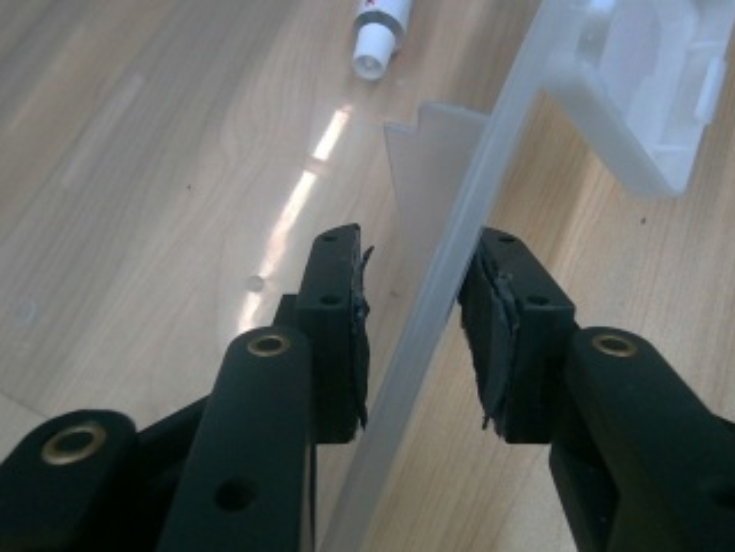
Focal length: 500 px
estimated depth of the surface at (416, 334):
82 mm
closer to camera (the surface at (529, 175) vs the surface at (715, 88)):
the surface at (715, 88)
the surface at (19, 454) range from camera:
58 mm
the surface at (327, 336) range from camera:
81 mm
